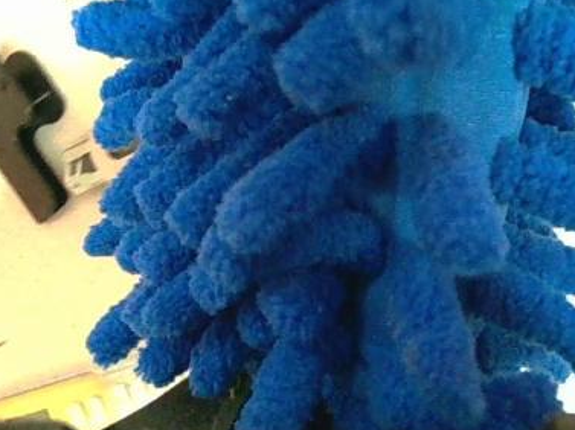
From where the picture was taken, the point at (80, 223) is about twenty-eight centimetres away.
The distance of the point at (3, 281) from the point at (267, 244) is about twenty-six centimetres.
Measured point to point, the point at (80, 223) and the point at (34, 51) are eight centimetres apart.
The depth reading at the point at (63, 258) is twenty-nine centimetres.
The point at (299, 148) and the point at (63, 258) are twenty-four centimetres apart.
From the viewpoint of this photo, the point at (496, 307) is eight centimetres away.
